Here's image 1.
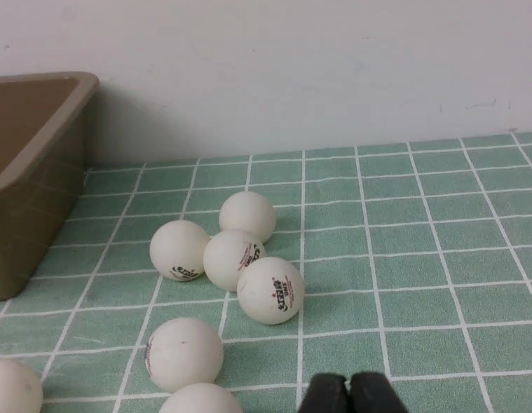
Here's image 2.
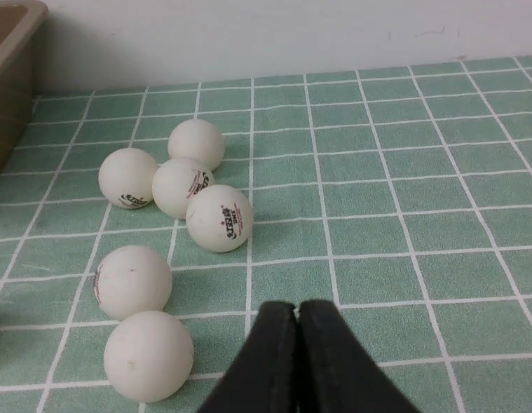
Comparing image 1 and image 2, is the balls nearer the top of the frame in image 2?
yes
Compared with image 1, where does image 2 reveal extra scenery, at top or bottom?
bottom
